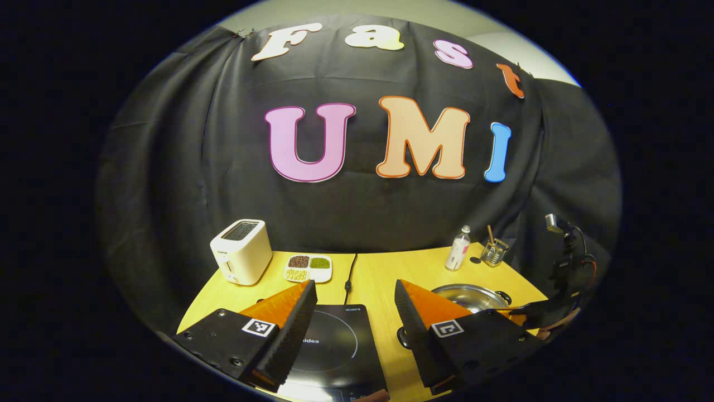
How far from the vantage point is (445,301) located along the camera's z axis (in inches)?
3.82

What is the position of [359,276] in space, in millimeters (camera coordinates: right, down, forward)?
(6, 268, 534)

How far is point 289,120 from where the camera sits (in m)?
0.496

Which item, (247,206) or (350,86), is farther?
(247,206)

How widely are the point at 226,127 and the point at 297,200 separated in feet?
1.440

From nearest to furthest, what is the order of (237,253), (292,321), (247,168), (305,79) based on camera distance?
1. (292,321)
2. (237,253)
3. (305,79)
4. (247,168)

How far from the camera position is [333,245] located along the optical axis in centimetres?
67.2

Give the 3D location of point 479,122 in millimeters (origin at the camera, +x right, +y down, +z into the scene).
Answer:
(469, -352, 494)

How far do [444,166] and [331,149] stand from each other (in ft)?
1.271

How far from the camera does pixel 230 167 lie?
0.529m

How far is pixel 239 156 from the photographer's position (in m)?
0.521

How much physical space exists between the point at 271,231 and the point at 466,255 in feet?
2.691

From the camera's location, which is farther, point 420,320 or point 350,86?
point 350,86

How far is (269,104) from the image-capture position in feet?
1.544

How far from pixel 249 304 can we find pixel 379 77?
34.80 inches

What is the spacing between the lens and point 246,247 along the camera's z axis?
16.27 inches

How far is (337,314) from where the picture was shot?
0.327 m

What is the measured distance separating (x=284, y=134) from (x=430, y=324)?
2.041ft

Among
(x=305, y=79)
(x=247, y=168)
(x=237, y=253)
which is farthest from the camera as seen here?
(x=247, y=168)

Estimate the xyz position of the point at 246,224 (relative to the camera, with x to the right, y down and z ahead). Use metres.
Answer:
(-0.392, 0.084, 0.537)

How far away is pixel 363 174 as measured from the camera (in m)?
0.571

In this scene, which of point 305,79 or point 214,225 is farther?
point 214,225

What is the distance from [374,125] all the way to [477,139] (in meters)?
0.400
